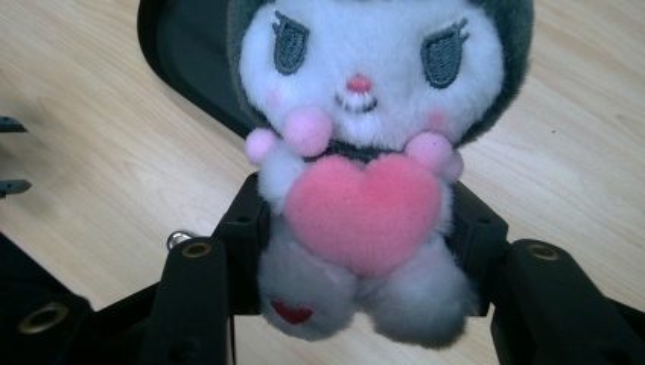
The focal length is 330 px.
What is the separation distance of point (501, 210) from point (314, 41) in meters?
0.28

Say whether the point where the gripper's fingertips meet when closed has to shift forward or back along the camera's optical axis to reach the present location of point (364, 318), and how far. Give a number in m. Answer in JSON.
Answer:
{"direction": "forward", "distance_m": 0.183}

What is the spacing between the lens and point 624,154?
0.28 m

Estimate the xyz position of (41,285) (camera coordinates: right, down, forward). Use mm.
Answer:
(-302, 111, 354)

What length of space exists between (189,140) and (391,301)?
301 millimetres

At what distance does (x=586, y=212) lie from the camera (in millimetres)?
279

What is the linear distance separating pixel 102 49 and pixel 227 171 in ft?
0.62

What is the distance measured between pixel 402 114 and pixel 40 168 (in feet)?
1.37

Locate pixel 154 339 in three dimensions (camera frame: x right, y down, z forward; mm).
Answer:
(-24, 23, 48)

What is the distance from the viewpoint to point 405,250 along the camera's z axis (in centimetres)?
7.0

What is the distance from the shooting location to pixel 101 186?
1.102ft

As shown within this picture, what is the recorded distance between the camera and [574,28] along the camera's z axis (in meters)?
0.29

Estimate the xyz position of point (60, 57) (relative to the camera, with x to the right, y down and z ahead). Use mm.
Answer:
(-279, -134, 350)

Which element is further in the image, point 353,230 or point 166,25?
point 166,25

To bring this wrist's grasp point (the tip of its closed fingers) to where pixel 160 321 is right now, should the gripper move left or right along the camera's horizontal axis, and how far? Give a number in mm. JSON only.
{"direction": "left", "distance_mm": 34}

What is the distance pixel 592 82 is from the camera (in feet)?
0.93

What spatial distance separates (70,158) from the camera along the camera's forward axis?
0.34m

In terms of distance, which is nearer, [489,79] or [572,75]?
[489,79]

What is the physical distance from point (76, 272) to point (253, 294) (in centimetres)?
35.3

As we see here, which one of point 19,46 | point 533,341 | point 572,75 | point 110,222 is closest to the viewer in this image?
point 533,341

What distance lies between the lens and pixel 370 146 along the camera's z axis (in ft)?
0.24

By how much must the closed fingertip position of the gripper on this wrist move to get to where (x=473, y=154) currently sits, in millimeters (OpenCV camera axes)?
(126, -31, 180)

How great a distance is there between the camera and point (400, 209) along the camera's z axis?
0.222 ft

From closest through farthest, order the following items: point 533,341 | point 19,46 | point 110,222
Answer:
1. point 533,341
2. point 110,222
3. point 19,46

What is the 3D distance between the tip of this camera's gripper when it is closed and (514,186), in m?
0.24

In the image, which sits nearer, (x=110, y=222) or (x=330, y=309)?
(x=330, y=309)

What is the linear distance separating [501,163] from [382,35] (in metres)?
0.27
